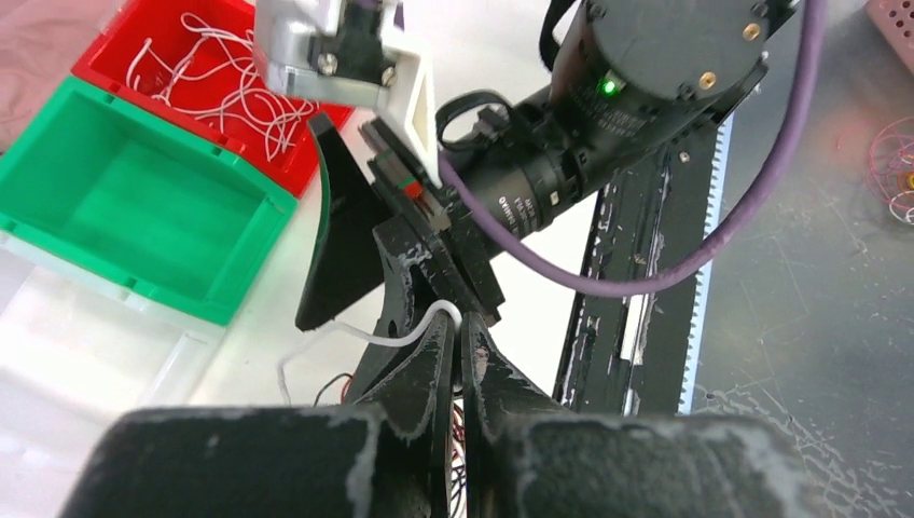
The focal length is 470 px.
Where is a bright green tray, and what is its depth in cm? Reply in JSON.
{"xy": [128, 196], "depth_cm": 40.8}
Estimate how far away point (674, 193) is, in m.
0.49
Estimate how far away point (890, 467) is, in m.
0.46
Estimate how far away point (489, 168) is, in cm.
19.8
